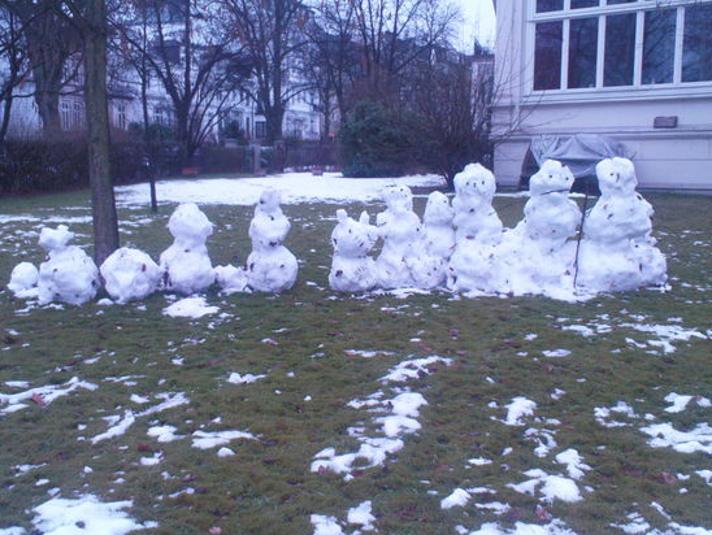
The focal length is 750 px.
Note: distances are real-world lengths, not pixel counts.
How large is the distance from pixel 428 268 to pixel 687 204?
10966 mm

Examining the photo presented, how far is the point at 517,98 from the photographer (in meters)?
21.2

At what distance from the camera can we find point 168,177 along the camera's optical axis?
94.6 feet

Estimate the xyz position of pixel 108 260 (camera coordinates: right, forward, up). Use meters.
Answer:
(-2.61, 7.90, 0.07)

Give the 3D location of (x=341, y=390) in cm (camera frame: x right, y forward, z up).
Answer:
(-11, 531, -86)

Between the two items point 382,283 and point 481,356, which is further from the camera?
point 382,283

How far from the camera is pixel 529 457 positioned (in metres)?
4.23

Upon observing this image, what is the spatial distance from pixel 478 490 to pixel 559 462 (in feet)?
1.91

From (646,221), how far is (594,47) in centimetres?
1411

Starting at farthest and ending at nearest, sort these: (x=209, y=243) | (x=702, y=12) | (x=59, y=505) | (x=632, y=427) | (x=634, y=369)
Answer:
(x=702, y=12)
(x=209, y=243)
(x=634, y=369)
(x=632, y=427)
(x=59, y=505)

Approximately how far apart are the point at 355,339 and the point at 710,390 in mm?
2762

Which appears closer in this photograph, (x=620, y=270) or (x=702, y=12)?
(x=620, y=270)

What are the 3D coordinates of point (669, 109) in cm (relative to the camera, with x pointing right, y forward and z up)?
(808, 1957, 407)

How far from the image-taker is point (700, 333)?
664 centimetres

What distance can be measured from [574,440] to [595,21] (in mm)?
18555

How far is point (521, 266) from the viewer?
27.1 ft

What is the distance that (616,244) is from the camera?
818 centimetres

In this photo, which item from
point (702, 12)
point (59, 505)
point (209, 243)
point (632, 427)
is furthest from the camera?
point (702, 12)

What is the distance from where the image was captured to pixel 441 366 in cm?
574

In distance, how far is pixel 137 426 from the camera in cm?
465

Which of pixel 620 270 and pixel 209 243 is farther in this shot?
pixel 209 243

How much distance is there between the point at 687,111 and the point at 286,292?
1499 cm

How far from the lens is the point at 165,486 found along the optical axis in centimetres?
387
